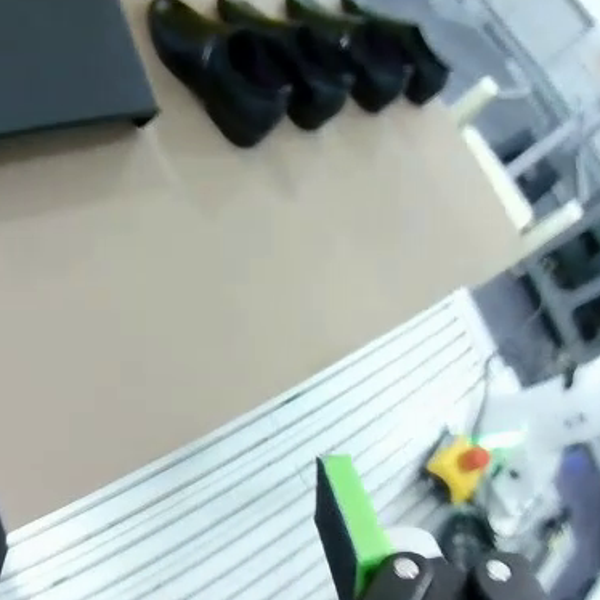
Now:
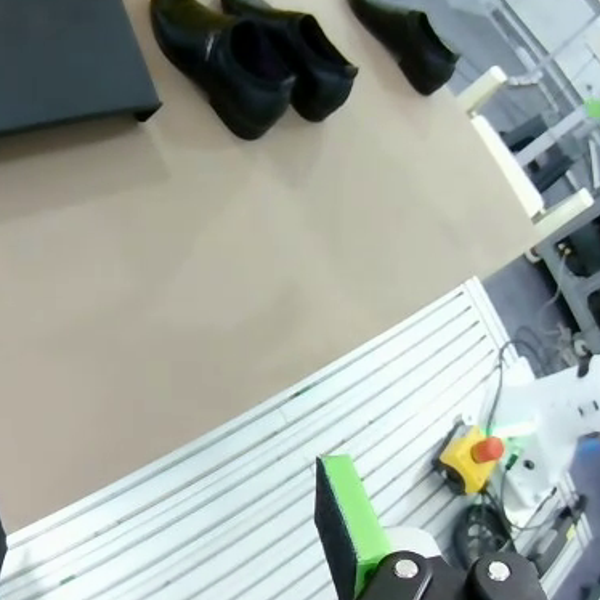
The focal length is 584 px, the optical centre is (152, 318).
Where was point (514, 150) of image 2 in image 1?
[504, 162]
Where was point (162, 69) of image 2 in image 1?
[160, 76]
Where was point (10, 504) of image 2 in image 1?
[7, 506]
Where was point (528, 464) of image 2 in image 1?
[513, 474]
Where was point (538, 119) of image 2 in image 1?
[526, 132]
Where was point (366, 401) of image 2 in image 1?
[355, 409]
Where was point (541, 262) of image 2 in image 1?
[526, 276]
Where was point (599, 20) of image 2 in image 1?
[588, 33]
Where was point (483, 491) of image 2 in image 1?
[469, 500]
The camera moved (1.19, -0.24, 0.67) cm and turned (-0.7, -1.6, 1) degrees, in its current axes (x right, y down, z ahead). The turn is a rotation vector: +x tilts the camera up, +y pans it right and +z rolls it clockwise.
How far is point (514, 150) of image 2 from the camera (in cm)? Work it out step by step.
Same point in image 1: (504, 162)
Lens distortion: too large to triangulate
Depth ≈ 220.9 cm
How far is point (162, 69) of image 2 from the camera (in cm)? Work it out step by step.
Same point in image 1: (160, 76)
Lens distortion: too large to triangulate
Depth ≈ 71.7 cm
